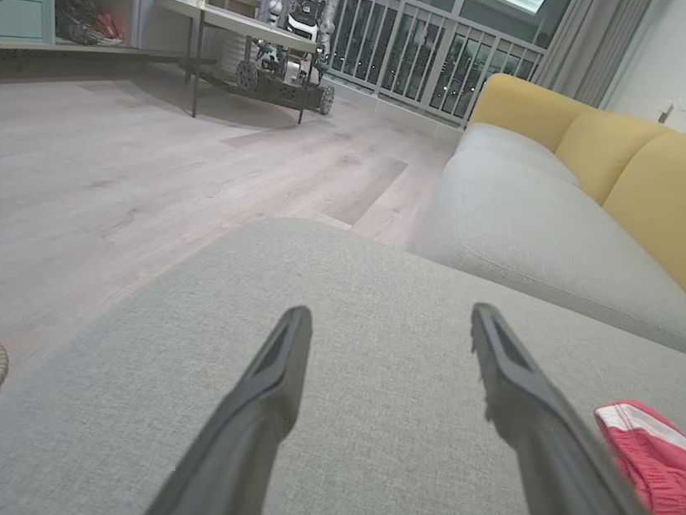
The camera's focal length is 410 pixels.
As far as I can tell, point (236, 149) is 1.8 meters from the camera.
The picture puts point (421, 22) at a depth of 3.7 meters.
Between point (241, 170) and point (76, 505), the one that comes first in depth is point (76, 505).
